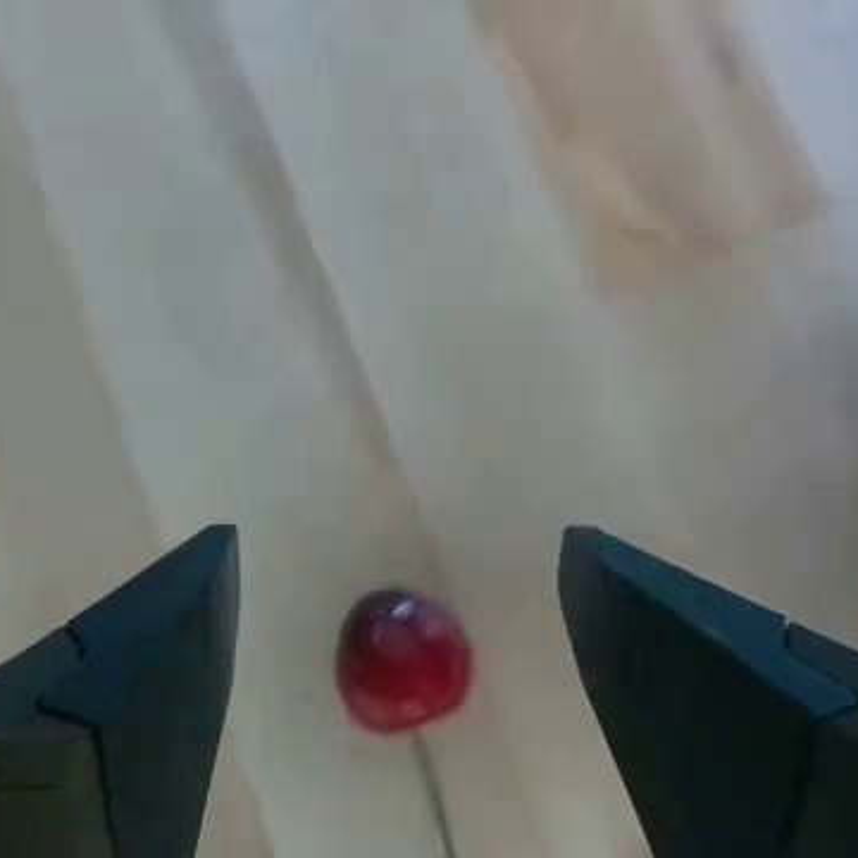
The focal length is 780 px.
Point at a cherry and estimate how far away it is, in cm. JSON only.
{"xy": [403, 661], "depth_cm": 11.9}
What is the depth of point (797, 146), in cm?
13.6
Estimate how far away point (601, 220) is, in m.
0.139
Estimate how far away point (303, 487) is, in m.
0.141
